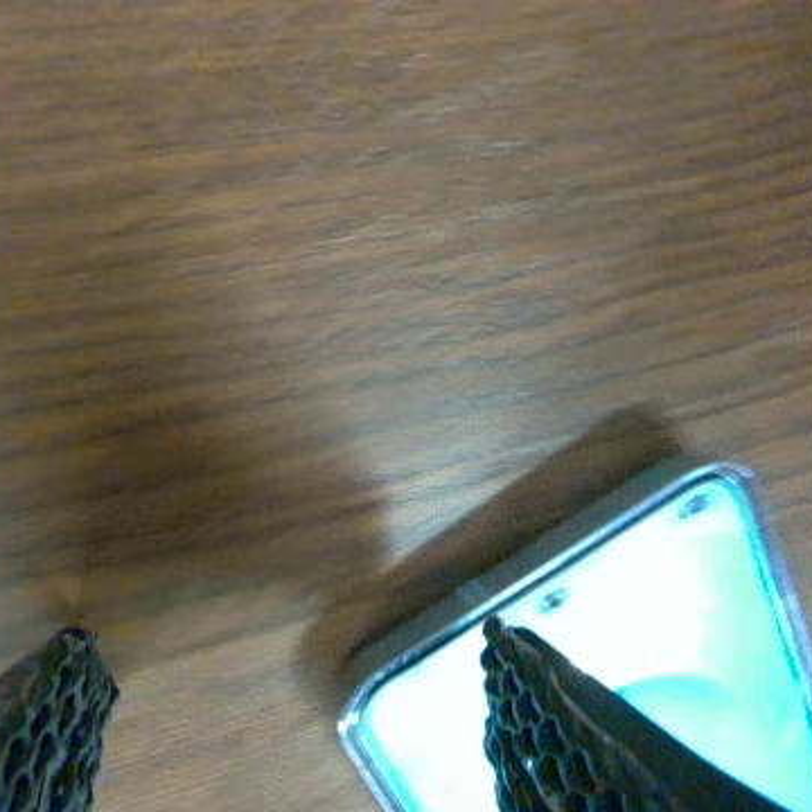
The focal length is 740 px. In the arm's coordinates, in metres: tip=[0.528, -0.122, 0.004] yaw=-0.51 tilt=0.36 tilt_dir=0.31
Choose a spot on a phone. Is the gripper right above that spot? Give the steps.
Phone: at (648, 585)
Going straight down, the gripper lands at: (278, 630)
Offset right in the picture ≈ 0.054 m
Offset up in the picture ≈ 0.005 m
Picture right, in the arm's axes = (cos(yaw), sin(yaw)) = (cos(-0.51), sin(-0.51)) = (0.873, -0.488)
Picture up, in the arm's axes = (-sin(yaw), cos(yaw)) = (0.488, 0.873)
Move = offset right × picture right + offset up × picture up = 0.054 × (0.873, -0.488) + 0.005 × (0.488, 0.873) = (0.050, -0.022) m
Goal = tip + move = (0.528, -0.122) + (0.050, -0.022) = (0.578, -0.144) m
Length of the move = √(0.050² + (-0.022)²) = 0.055 m
Lined up (within 0.02 m)? 0.055 ≥ 0.02, so no
